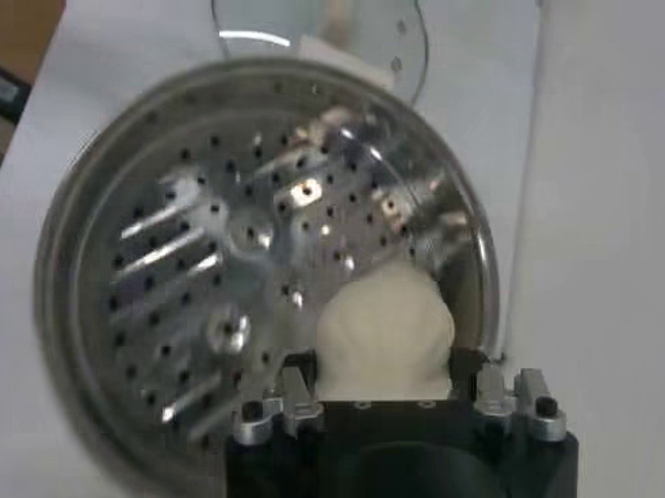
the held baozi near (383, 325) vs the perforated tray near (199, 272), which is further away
the perforated tray
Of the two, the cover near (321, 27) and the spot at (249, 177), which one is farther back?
the cover near (321, 27)
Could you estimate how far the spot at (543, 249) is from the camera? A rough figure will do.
0.59 metres
